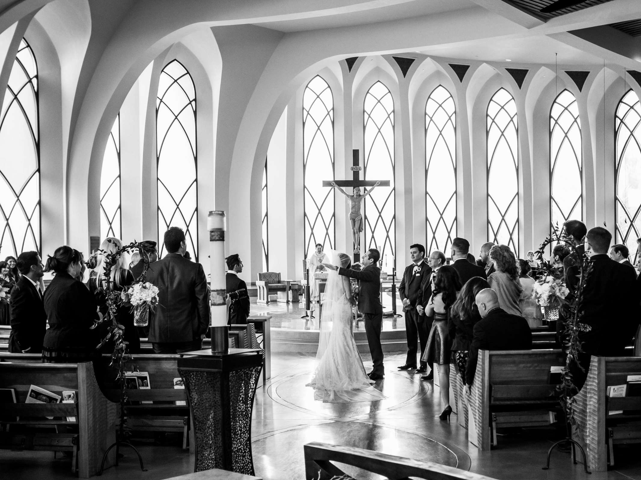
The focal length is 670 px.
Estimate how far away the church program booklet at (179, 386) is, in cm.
500.0
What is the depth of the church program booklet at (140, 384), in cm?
501.6
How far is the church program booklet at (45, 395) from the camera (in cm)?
455.1
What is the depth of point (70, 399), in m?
4.535
